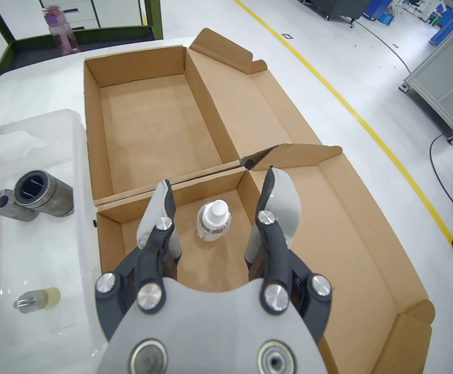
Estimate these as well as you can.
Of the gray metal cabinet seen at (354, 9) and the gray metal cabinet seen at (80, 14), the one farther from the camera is the gray metal cabinet seen at (354, 9).
